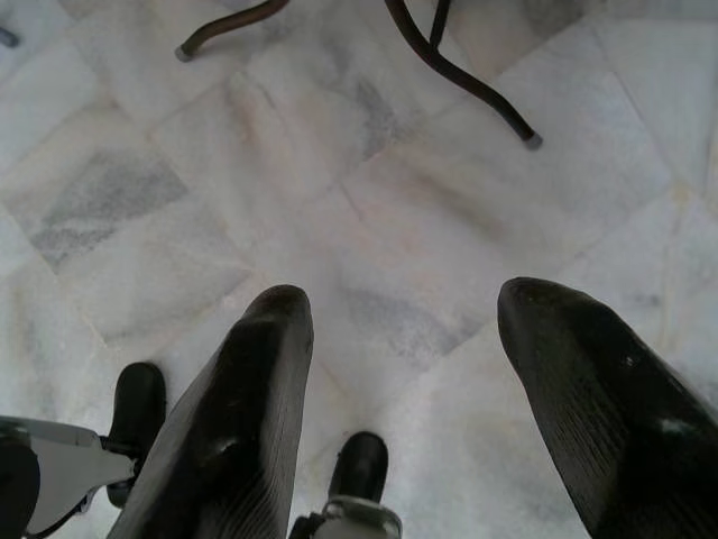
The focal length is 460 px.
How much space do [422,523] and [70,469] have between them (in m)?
0.444

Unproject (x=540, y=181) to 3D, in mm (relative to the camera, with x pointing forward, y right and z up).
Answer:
(729, 292, 143)

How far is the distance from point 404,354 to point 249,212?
1.081 feet

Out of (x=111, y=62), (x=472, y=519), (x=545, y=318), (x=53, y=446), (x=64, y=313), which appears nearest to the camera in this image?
(x=545, y=318)

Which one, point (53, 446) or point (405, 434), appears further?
point (405, 434)

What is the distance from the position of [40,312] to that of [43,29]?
528 mm

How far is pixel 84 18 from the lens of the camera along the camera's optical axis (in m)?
0.828

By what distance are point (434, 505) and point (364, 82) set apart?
26.29 inches

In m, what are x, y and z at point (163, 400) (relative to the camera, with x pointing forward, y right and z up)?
(0.652, -0.281, -0.187)

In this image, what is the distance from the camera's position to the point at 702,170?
2.402 ft

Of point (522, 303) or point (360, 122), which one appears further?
point (360, 122)

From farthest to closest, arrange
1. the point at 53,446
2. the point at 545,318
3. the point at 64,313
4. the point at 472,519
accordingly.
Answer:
1. the point at 64,313
2. the point at 472,519
3. the point at 53,446
4. the point at 545,318

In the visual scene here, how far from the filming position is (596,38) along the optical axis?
79.6 cm

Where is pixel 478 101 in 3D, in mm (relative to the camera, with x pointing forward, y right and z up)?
(756, 200, 282)

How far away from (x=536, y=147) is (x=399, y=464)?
1.764 feet

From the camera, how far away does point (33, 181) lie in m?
0.754

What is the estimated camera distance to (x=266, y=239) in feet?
2.353

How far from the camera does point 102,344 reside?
69.1 centimetres

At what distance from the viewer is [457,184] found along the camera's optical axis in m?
0.729

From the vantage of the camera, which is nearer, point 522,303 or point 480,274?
point 522,303

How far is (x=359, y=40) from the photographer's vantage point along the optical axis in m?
0.787

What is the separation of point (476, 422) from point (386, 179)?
15.51 inches

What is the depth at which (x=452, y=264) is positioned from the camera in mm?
703
